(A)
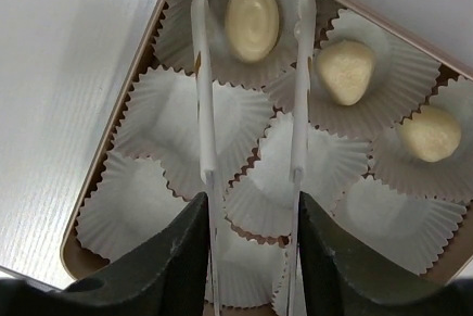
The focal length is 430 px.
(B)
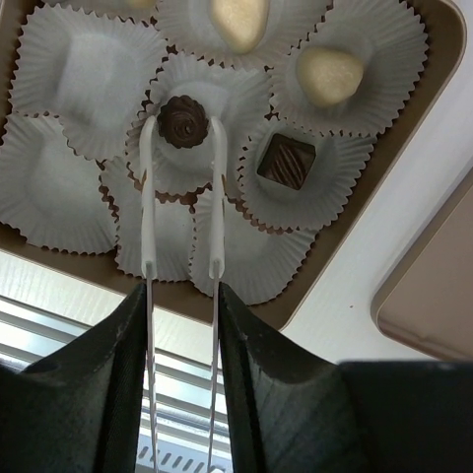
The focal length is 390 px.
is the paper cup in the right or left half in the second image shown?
right
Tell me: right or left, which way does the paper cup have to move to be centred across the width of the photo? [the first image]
left
